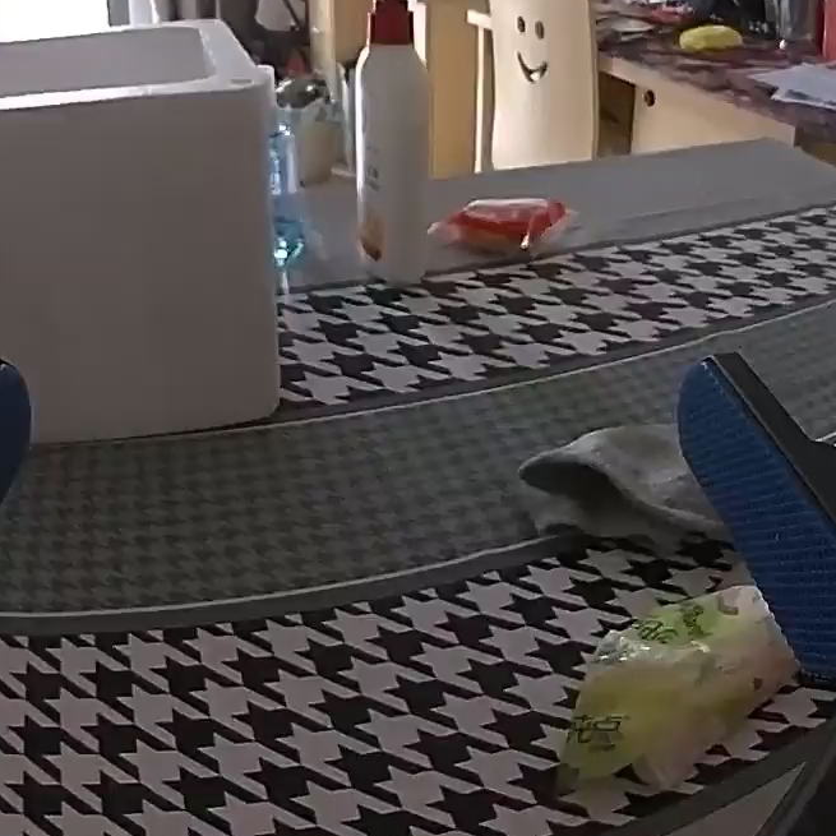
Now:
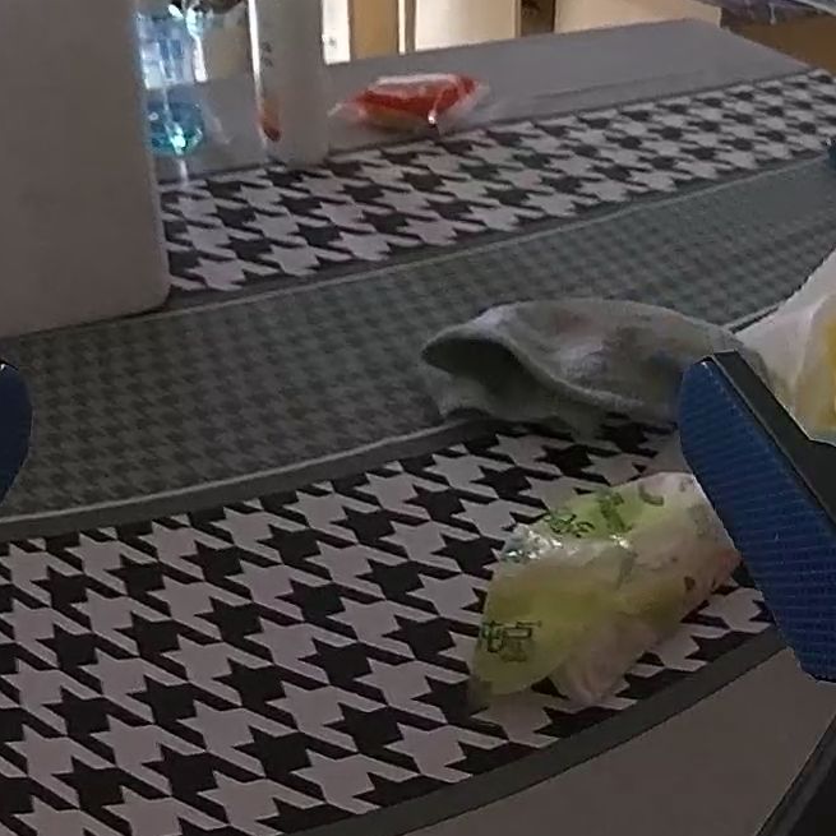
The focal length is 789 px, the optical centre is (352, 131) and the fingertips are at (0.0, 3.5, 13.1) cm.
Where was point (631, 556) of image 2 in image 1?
[710, 660]
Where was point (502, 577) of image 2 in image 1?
[594, 677]
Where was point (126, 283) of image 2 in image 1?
[243, 398]
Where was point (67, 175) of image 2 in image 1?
[193, 296]
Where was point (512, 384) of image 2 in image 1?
[604, 504]
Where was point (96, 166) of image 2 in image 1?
[219, 289]
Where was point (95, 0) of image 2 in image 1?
[228, 134]
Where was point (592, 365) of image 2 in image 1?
[677, 488]
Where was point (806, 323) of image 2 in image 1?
out of view
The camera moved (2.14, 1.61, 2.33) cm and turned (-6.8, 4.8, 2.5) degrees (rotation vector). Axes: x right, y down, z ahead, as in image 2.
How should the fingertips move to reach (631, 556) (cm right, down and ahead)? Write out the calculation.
Match in image 1: (710, 660)
Lens distortion: too large to triangulate
Depth by eye ≈ 17.2 cm
Right of the camera ≈ 7.2 cm
Down from the camera ≈ 10.9 cm
From the fingertips = (right, down, depth) − fingertips = (7.2, 10.9, 17.2) − (0.0, 3.5, 13.1) = (7.2, 7.4, 4.1) cm
Would closing now pinch that exact spot? no
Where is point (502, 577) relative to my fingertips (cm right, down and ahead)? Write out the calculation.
Match in image 1: (594, 677)
Lens distortion: too large to triangulate
Depth by eye ≈ 18.1 cm
Right of the camera ≈ 3.9 cm
Down from the camera ≈ 11.7 cm
From the fingertips = (right, down, depth) − fingertips = (3.9, 11.7, 18.1) − (0.0, 3.5, 13.1) = (3.9, 8.2, 5.0) cm
Would closing now pinch that exact spot? no
